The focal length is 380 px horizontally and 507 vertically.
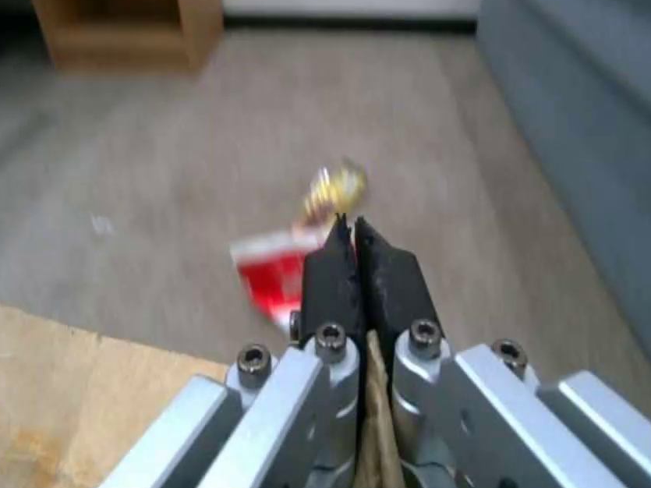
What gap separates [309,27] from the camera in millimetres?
1257

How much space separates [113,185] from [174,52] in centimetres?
43.7

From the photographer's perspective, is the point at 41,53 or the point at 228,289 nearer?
the point at 228,289

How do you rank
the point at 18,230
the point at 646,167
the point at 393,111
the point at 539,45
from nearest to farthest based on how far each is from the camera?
1. the point at 646,167
2. the point at 18,230
3. the point at 539,45
4. the point at 393,111

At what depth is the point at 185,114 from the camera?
2.867 feet

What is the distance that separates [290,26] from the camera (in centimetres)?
126.6

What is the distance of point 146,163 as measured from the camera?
0.742 metres

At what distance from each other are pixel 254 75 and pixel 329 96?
227 millimetres

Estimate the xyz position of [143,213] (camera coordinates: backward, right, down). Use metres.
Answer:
(-0.639, -0.312, -0.039)

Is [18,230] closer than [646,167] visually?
No

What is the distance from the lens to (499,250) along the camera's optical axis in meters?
0.601

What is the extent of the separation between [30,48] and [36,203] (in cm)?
73.3

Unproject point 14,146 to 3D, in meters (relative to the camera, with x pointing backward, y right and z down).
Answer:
(-0.771, -0.650, -0.153)

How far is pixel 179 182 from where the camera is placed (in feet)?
2.290

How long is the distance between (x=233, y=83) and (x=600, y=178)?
81.5 centimetres

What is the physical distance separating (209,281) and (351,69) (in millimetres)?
692

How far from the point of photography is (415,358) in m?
0.090

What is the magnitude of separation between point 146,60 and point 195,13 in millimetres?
164

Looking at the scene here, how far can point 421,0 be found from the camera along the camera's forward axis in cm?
119.5

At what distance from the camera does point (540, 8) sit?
0.725m

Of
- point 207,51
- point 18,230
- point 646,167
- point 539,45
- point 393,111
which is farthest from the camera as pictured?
point 207,51

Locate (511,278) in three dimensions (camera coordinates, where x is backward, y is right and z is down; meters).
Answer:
(-0.563, 0.275, 0.039)

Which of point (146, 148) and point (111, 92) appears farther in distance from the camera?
point (111, 92)
